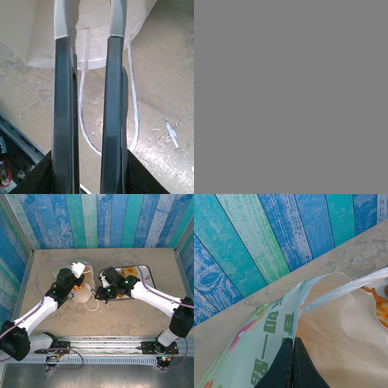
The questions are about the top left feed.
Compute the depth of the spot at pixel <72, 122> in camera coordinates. 7.8 centimetres
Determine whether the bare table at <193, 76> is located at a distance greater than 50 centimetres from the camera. no
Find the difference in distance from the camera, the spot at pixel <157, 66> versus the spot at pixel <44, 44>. 3.5 centimetres
